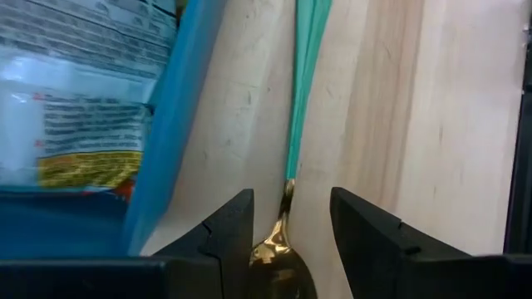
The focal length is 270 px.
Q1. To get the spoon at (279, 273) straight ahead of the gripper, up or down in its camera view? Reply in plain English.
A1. Needs to go down.

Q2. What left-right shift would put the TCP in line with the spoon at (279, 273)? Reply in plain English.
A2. Maybe 0.5 centimeters left.

